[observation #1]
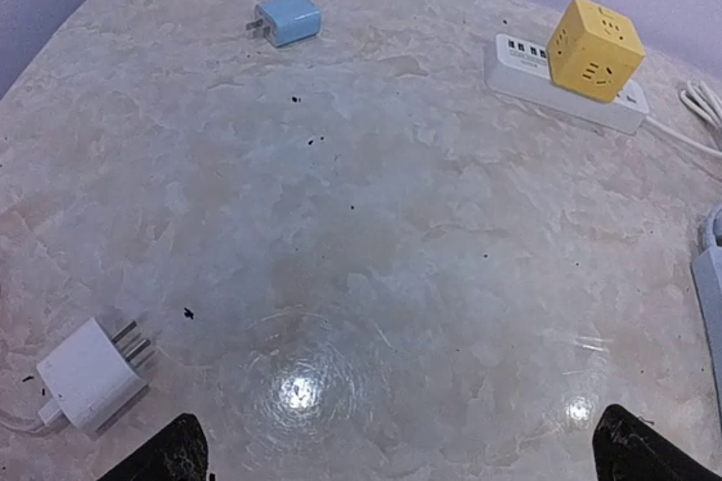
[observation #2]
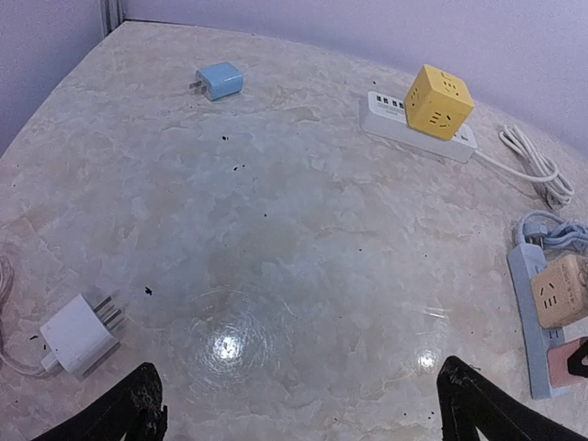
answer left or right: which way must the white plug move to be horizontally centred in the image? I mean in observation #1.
right
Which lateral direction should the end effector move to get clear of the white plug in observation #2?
right
